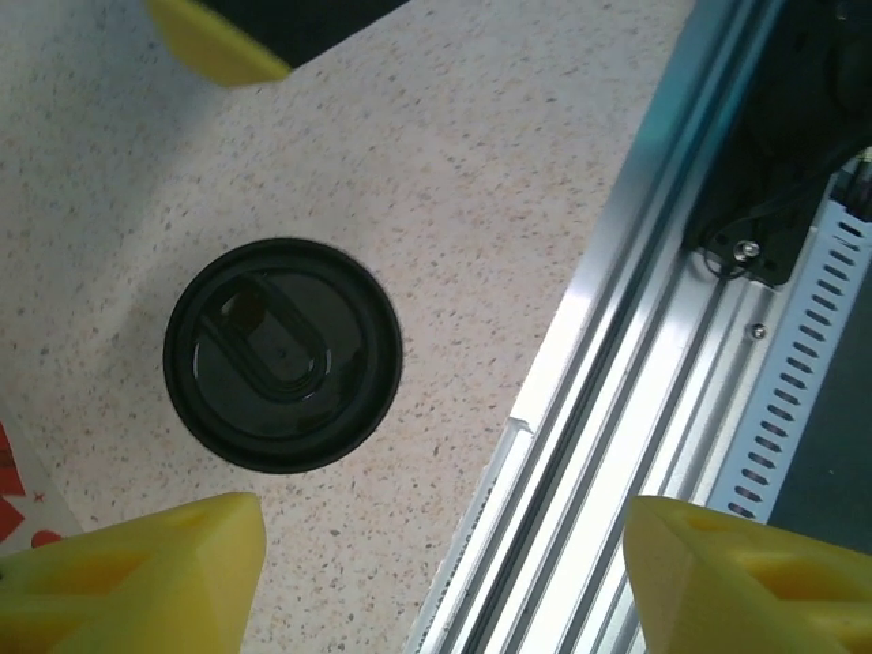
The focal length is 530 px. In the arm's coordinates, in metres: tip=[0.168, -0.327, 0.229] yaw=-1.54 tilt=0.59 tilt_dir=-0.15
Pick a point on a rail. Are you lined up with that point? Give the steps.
Rail: at (613, 409)
Where the gripper would land: (402, 426)
Offset right in the picture ≈ 0.126 m
Offset up in the picture ≈ 0.009 m
Picture right, in the arm's axes = (cos(yaw), sin(yaw)) = (cos(-1.54), sin(-1.54)) = (0.031, -1.000)
Picture up, in the arm's axes = (-sin(yaw), cos(yaw)) = (1.000, 0.031)
Move = offset right * picture right + offset up * picture up = 0.126 * (0.031, -1.000) + 0.009 * (1.000, 0.031) = (0.013, -0.126) m
Target = tip + move = (0.168, -0.327) + (0.013, -0.126) = (0.181, -0.453) m
Length of the move = sqrt(0.013^2 + (-0.126)^2) = 0.127 m
Lined up (within 0.02 m)? 0.127 >= 0.02, so no
